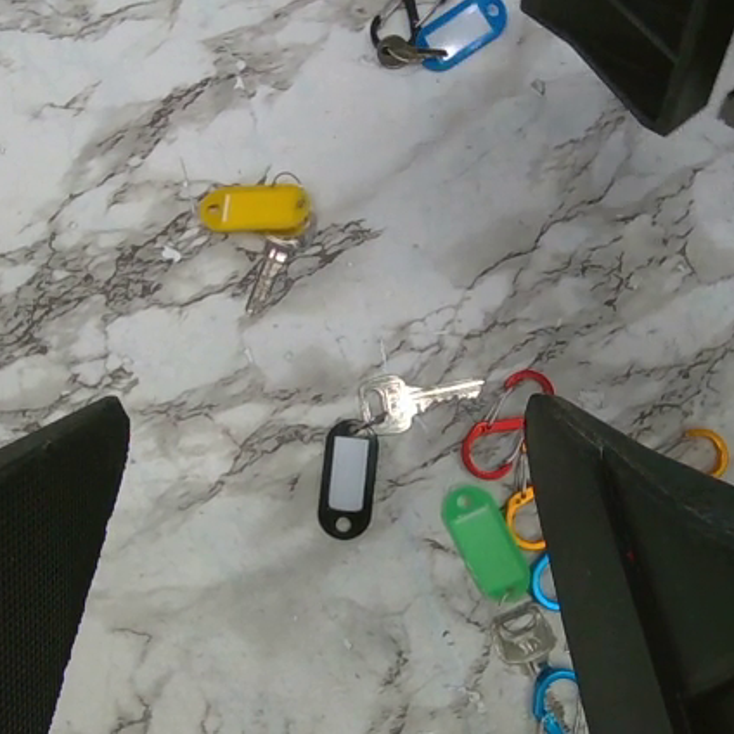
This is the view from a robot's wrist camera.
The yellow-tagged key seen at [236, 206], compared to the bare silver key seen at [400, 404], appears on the left side in the image.
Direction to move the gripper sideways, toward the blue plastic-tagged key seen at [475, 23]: right.
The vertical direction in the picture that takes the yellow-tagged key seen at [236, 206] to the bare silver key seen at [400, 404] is down.
